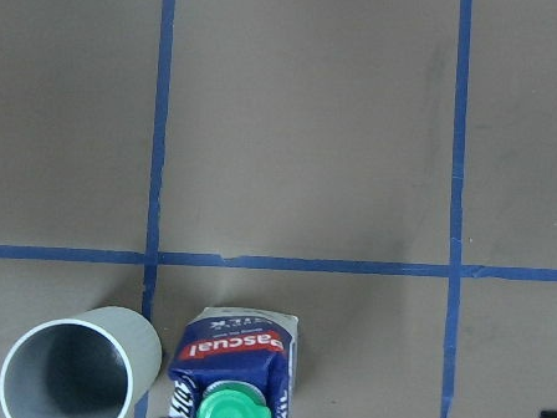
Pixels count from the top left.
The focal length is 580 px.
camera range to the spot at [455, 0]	471 millimetres
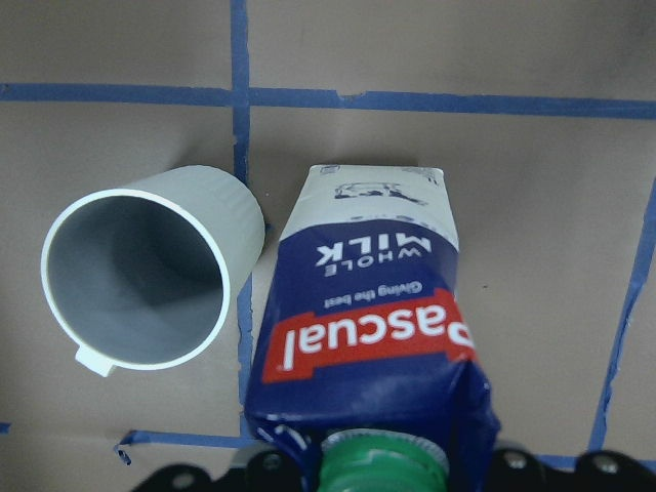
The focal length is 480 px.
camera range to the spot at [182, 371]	327 millimetres
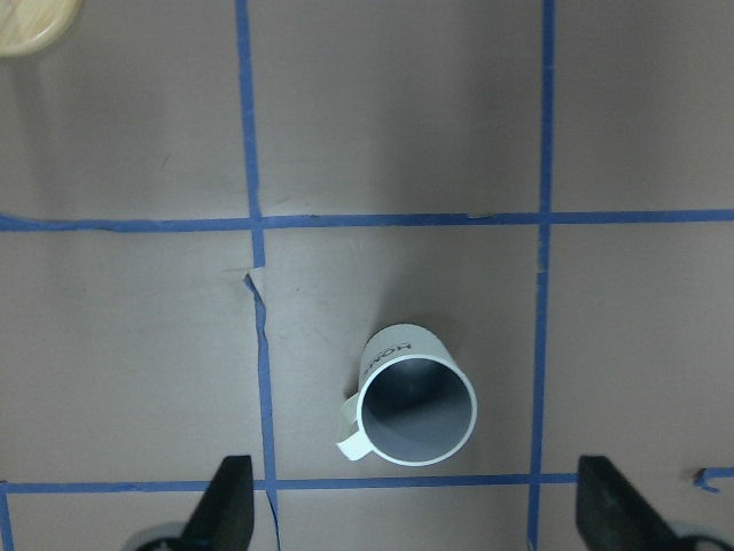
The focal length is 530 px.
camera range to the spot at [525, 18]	419 millimetres
